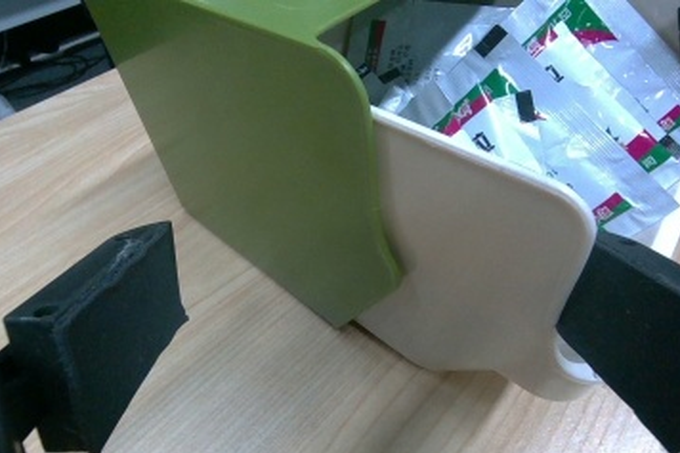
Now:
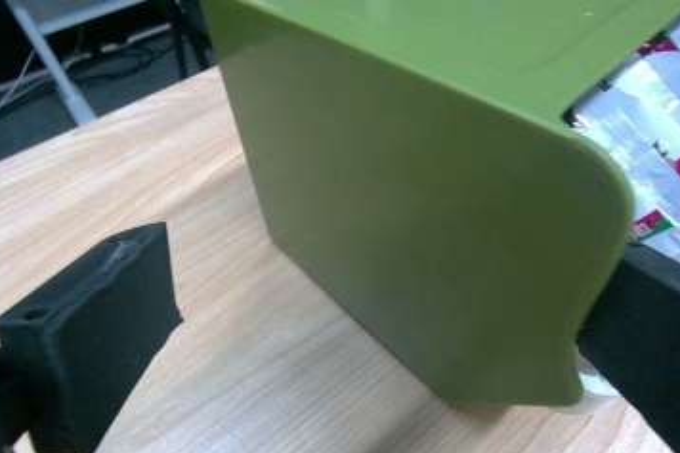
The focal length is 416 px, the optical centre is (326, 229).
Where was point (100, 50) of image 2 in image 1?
[29, 60]
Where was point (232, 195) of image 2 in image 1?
[148, 175]
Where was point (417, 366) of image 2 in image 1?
[308, 298]
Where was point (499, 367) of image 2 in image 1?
[350, 272]
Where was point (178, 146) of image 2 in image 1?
[96, 134]
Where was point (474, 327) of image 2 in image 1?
[326, 240]
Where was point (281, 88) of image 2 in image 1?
[151, 52]
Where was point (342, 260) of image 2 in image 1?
[234, 210]
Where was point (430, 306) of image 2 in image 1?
[296, 231]
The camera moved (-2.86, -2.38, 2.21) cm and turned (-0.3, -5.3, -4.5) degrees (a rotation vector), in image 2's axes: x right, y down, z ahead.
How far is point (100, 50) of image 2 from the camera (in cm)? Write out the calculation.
Same point in image 1: (29, 60)
Lens distortion: small
Without the rotation = (29, 60) rotated by (0.3, 5.3, 4.5) degrees = (96, 47)
Parallax in x = 96 - 100 = -4 px, too small to triangulate
Estimated depth ≈ 172.2 cm
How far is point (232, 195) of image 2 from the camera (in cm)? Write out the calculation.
Same point in image 1: (148, 175)
Lens distortion: small
Without the rotation = (148, 175) rotated by (0.3, 5.3, 4.5) degrees = (196, 163)
Parallax in x = 196 - 232 = -36 px
Pixels from centre = 196 - 326 = -130 px
Depth = (focal length * move right - pixels from centre * move ahead) / parallax = (416 * (-2.86) - (-130) * 2.21) / (-36) = (-1189.76 - (-287.3)) / (-36) = -902.46 / (-36) = 25.1 cm
